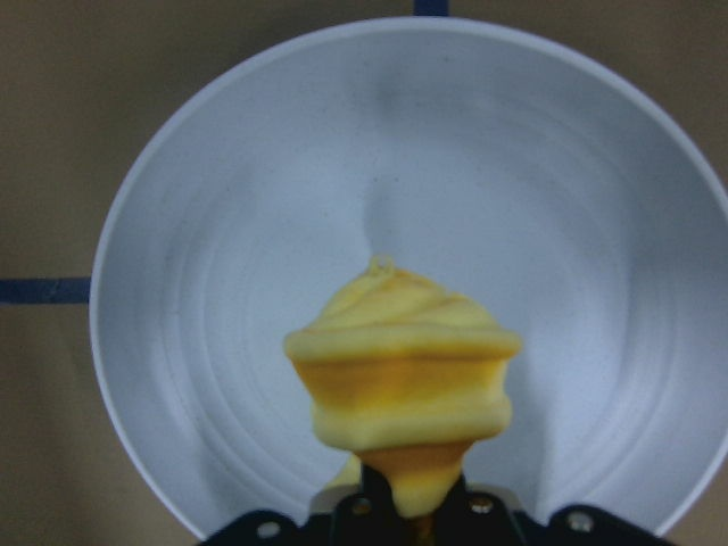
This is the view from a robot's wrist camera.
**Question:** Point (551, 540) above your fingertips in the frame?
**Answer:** No

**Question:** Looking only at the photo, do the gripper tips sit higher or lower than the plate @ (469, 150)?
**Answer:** Lower

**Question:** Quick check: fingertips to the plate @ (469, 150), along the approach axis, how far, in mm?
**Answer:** Around 10mm

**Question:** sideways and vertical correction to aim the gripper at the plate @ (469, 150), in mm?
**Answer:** 19mm right and 94mm up

